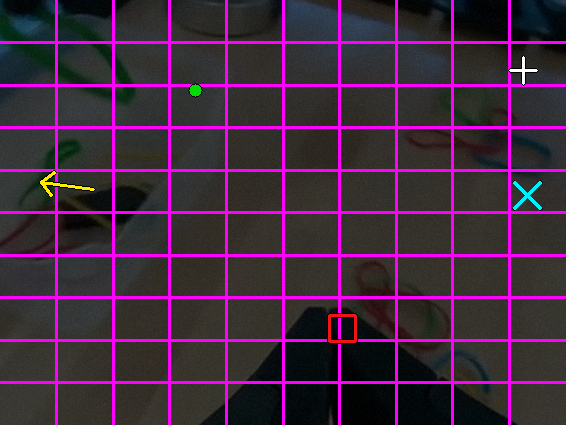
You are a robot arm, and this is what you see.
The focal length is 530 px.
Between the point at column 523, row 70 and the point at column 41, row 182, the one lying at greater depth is the point at column 523, row 70.
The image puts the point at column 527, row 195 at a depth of 423 mm.
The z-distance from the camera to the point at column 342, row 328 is 93 mm.
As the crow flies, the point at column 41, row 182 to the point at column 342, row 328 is 332 mm.
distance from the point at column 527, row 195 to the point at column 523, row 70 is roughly 194 mm
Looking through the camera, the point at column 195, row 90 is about 466 mm away.
